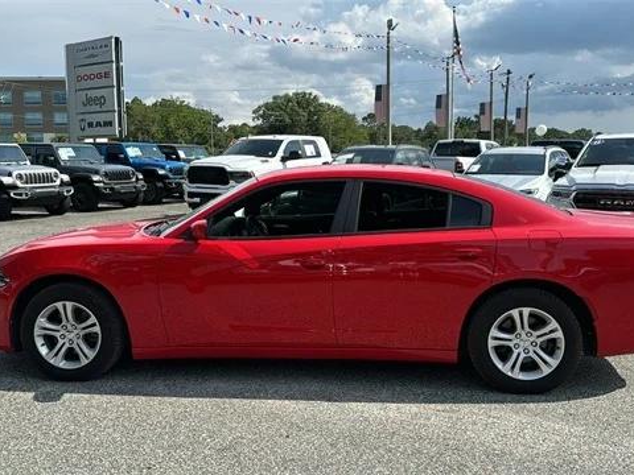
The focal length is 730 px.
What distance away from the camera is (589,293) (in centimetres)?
461

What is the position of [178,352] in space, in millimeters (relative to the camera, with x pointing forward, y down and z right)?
(5020, 793, -946)

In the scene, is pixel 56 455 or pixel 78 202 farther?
pixel 78 202

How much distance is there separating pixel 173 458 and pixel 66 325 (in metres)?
1.67

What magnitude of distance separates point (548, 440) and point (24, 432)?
298 centimetres

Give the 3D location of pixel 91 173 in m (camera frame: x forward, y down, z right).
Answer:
(19.47, -1.70, -5.97)

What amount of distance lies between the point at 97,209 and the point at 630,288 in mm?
17572

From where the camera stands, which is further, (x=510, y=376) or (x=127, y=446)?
(x=510, y=376)

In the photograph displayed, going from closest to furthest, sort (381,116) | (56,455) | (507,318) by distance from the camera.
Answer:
(56,455) → (507,318) → (381,116)

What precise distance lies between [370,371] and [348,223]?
1.14m

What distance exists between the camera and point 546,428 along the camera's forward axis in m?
4.21

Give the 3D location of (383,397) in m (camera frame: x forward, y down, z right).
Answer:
(4.73, 1.04, 0.43)

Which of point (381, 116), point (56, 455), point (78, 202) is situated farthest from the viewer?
point (381, 116)

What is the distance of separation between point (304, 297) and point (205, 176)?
453 inches

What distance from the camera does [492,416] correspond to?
173 inches

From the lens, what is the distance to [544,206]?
4.89 meters

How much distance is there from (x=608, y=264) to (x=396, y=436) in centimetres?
176

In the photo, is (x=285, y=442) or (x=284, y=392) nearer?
(x=285, y=442)

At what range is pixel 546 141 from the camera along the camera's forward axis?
28.6m

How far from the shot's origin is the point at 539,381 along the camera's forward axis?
4721 millimetres

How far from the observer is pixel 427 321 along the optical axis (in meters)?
4.73

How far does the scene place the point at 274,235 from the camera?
501cm

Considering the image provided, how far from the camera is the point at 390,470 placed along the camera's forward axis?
12.1ft
